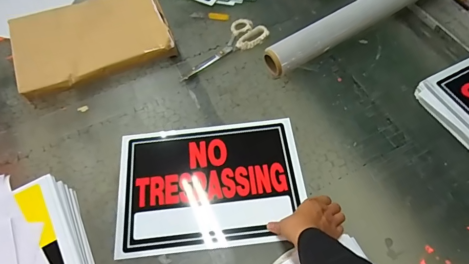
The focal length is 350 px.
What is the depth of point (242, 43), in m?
0.83
